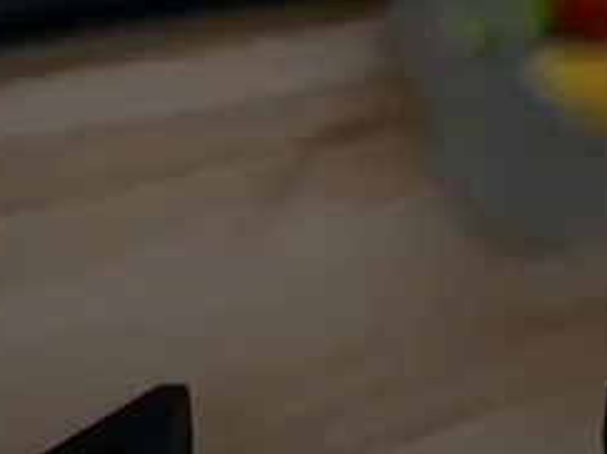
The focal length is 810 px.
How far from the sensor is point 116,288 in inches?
10.28

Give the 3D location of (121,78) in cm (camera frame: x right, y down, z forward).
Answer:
(-6.6, -5.4, 30.0)

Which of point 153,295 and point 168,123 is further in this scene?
point 168,123

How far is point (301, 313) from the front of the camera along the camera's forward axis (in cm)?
26.8

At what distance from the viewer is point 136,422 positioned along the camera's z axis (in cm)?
8.6

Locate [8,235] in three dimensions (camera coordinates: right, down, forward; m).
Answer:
(-0.095, 0.003, 0.263)

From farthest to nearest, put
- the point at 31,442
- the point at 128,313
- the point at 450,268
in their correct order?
the point at 450,268
the point at 128,313
the point at 31,442

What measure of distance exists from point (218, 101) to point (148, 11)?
0.153ft

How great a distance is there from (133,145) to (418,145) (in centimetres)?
10.5

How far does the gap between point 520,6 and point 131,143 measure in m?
0.170

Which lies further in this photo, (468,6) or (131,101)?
(131,101)

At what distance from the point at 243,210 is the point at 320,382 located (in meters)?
0.067

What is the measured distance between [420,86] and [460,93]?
0.033m

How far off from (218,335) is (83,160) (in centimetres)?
7.8

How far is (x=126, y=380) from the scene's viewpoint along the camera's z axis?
0.247 meters

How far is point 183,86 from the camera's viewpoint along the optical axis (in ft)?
0.995

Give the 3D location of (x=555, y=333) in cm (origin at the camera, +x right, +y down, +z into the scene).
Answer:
(8.9, 3.7, 28.0)

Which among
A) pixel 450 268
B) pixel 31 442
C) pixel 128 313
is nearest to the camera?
pixel 31 442

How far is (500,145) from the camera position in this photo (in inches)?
10.21

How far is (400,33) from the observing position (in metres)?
0.317

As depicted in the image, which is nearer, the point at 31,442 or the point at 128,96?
the point at 31,442

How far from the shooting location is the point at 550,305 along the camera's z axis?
0.934 ft

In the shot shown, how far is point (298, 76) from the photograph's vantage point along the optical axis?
314 millimetres
